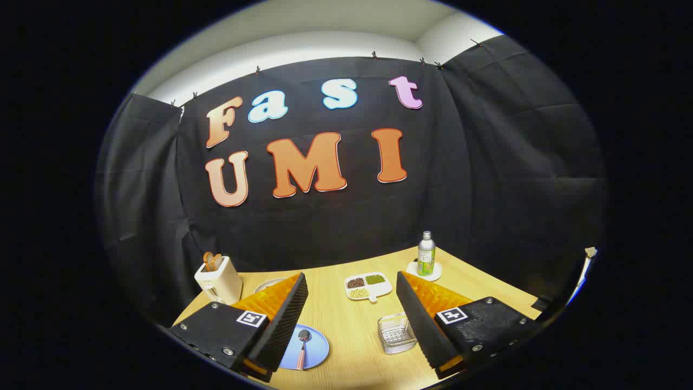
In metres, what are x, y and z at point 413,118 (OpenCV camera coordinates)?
(0.367, -0.564, 0.888)

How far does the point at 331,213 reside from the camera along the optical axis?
0.860 m

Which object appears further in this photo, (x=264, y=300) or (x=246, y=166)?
(x=246, y=166)

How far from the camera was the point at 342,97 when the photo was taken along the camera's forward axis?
833mm

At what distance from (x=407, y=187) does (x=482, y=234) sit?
23.00 inches

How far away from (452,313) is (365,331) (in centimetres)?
42.3

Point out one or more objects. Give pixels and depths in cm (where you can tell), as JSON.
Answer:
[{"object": "metal bottle", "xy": [425, 255], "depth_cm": 52.0}, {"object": "white toaster", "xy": [219, 281], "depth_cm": 40.6}, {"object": "wire cutlery holder", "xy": [396, 333]}, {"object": "blue plate", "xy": [316, 349]}]

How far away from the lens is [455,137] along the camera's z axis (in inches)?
34.51

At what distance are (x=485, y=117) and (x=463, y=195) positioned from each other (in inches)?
22.75

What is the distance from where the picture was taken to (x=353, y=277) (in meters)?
0.616

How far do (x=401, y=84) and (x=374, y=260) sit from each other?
1.213 metres

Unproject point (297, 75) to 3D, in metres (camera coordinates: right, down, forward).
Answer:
(-0.335, -0.901, 0.787)

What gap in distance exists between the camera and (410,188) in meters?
0.903

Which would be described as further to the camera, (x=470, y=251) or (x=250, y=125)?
(x=470, y=251)

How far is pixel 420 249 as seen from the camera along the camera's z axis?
1.744 ft

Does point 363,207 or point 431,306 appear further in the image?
point 363,207

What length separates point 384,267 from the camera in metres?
0.678

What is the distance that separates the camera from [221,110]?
743 mm
